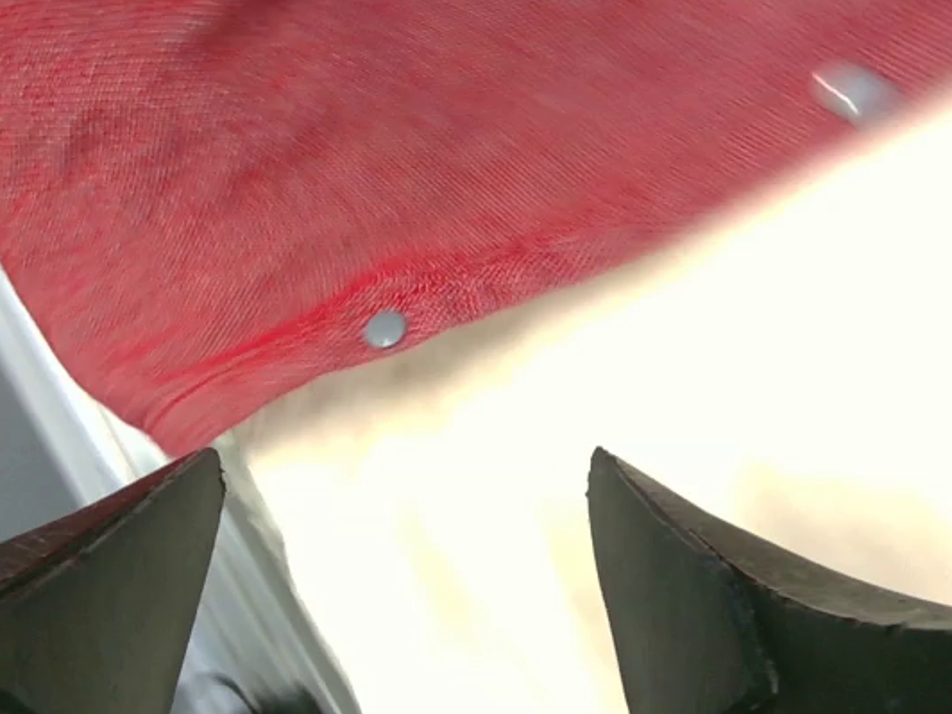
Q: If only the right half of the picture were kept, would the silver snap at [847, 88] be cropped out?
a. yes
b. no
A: b
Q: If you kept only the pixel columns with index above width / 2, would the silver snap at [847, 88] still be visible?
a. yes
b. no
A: a
